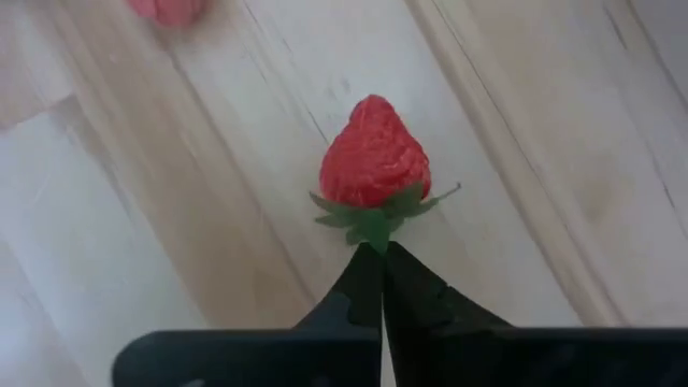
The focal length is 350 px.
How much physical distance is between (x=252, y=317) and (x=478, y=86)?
0.109 meters

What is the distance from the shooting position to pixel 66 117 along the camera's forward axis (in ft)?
0.373

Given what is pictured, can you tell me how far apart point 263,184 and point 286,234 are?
0.018m

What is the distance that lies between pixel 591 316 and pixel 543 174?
0.169 feet

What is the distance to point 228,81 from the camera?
116 mm

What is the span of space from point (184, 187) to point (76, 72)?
0.052 m

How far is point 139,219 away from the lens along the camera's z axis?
0.114m

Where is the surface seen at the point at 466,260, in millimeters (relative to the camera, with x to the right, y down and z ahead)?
(41, 22, 118)

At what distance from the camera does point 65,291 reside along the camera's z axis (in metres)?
0.113

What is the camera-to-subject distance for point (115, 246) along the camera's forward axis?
0.113 metres

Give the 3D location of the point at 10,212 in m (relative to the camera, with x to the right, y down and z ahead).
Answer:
(-0.109, 0.005, 0.113)

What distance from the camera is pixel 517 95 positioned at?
0.391ft

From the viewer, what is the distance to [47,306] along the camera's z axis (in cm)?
11.2

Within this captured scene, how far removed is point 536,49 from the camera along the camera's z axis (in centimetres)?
12.0

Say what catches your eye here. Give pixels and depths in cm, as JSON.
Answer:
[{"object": "toy strawberry", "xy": [374, 167], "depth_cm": 9.3}]
